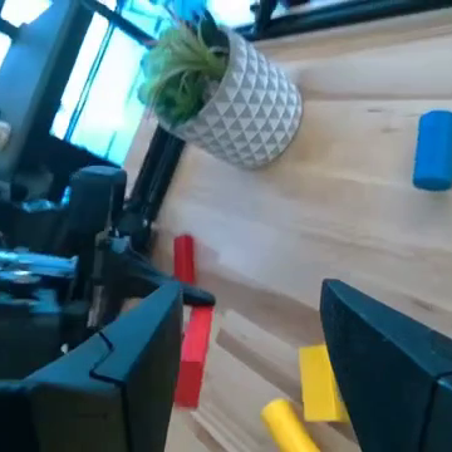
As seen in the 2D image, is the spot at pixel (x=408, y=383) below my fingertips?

Yes

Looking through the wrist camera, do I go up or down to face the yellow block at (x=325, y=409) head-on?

Down

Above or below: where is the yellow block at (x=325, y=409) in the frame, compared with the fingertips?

Below

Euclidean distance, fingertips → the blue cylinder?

30.2 cm

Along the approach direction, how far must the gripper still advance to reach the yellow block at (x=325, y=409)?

17.0 cm

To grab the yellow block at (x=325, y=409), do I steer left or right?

Right

